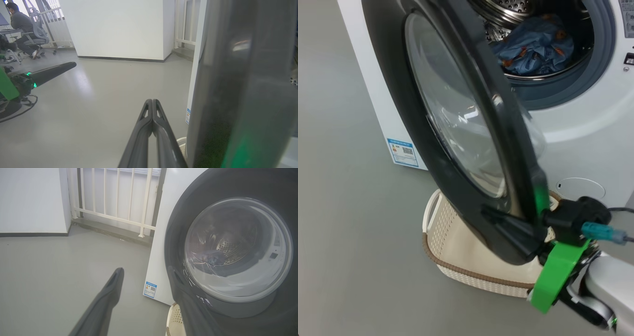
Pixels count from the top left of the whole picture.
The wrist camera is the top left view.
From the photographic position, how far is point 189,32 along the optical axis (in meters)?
1.632

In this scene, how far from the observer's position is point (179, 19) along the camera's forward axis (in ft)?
5.087

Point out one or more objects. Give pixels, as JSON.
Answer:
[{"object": "office chair", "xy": [39, 32]}]
